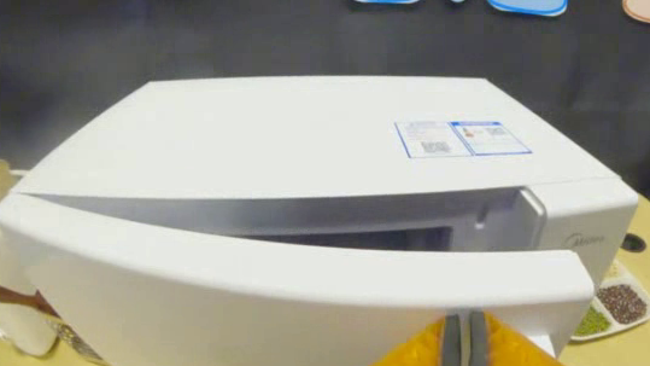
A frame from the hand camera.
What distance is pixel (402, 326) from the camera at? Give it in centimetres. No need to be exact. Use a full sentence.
The estimated depth of pixel (402, 326) from the camera is 14 cm.
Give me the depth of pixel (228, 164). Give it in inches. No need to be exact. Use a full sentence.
Pixel (228, 164) sits 10 in from the camera.
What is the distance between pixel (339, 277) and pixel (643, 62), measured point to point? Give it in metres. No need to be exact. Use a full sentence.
The actual distance between pixel (339, 277) and pixel (643, 62) is close to 0.75 m.
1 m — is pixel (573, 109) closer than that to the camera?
Yes
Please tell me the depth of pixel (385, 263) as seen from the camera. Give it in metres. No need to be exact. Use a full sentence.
Seen from the camera, pixel (385, 263) lies at a depth of 0.15 m.
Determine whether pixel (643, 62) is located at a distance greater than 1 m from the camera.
No
